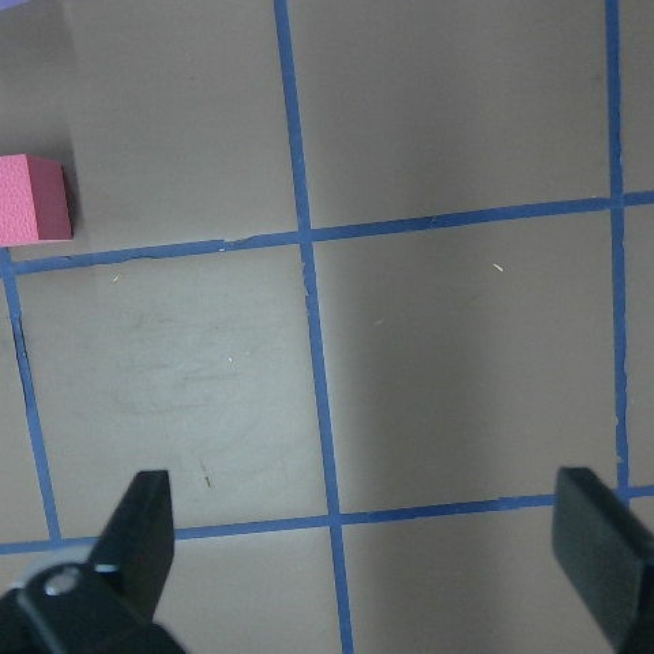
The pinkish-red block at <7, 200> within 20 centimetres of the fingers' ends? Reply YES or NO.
NO
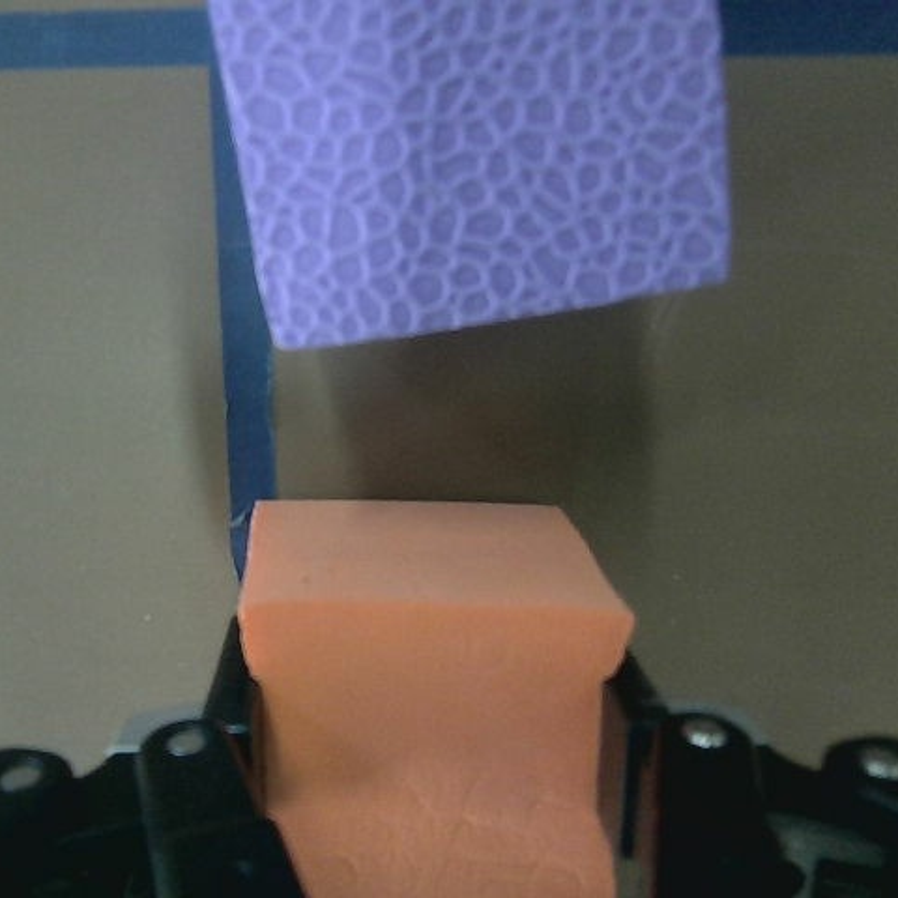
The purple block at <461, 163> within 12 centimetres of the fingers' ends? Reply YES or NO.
YES
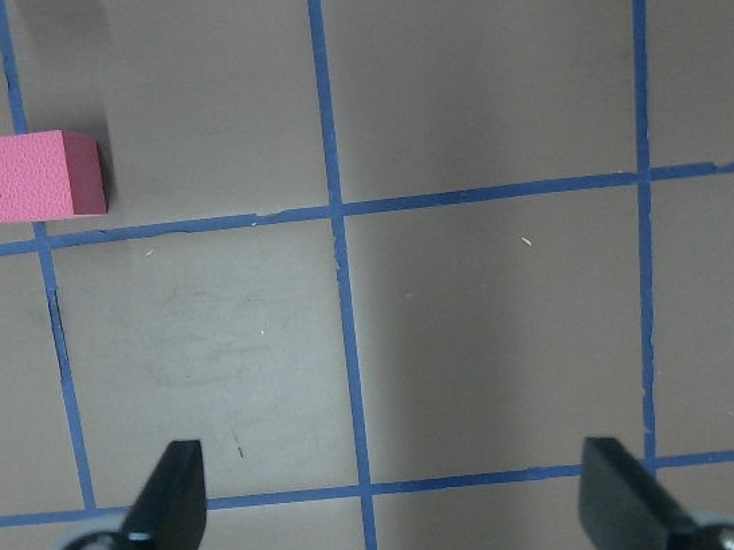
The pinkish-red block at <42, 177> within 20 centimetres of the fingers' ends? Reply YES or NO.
NO
